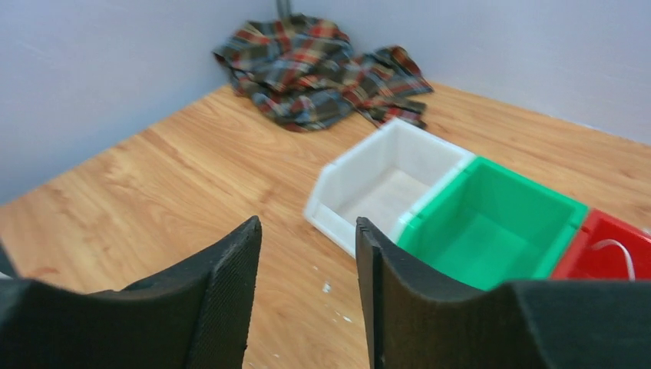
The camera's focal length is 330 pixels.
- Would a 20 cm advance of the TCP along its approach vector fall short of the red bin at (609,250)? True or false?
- False.
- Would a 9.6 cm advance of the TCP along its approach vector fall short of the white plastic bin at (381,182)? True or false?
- True.
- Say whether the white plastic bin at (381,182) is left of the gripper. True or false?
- False.
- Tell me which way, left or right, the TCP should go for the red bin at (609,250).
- Right.
